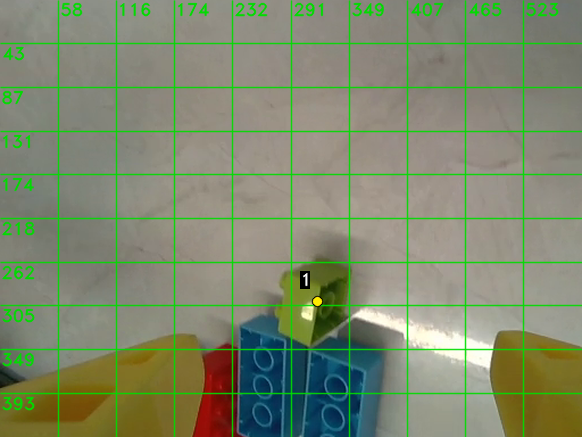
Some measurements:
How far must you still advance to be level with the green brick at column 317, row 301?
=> 9.3 cm
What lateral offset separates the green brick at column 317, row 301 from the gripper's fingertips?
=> 1.1 cm left
